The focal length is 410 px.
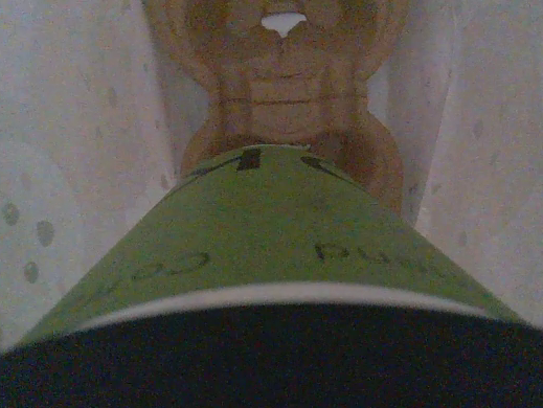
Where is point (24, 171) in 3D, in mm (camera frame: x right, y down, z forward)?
(-136, -18, 231)

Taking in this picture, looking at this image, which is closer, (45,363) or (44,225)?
(45,363)

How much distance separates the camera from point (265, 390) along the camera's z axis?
44 mm

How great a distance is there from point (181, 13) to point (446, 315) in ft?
0.56

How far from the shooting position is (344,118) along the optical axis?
192 millimetres

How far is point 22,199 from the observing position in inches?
9.31

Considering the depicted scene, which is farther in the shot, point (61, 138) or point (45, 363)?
point (61, 138)

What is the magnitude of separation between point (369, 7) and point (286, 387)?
0.18 m

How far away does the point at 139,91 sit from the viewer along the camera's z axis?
20.3cm

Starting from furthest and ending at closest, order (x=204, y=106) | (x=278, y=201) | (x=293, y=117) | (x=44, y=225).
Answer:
(x=44, y=225) → (x=204, y=106) → (x=293, y=117) → (x=278, y=201)

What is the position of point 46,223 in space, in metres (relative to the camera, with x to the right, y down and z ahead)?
(-0.129, 0.011, 0.239)

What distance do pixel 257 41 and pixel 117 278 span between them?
16.9 centimetres

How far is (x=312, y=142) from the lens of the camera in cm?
19.8

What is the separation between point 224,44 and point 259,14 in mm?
27

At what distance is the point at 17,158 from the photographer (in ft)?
0.75

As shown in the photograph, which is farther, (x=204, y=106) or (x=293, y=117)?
(x=204, y=106)

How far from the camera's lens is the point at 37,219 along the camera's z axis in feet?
0.78

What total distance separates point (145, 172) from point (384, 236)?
167mm

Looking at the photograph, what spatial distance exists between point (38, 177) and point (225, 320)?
22.5cm

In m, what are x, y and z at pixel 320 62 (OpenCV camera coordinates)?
(0.022, -0.064, 0.187)

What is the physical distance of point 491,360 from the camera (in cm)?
4.6

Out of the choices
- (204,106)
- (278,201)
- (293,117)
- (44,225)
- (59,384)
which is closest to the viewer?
(59,384)

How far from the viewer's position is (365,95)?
190 millimetres
